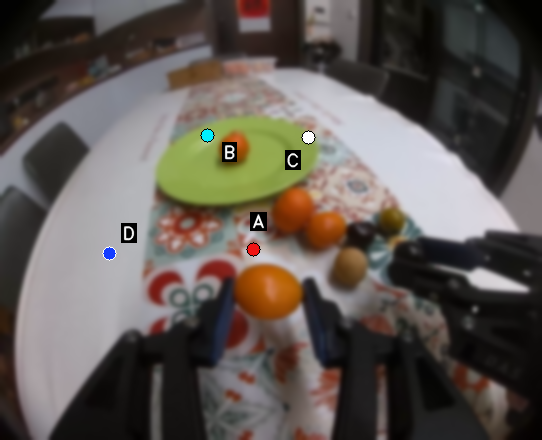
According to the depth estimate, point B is 30 cm from the camera.
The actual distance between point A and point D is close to 17 cm.
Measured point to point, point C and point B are 16 cm apart.
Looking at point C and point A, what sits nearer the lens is point A.
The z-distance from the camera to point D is 18 cm.
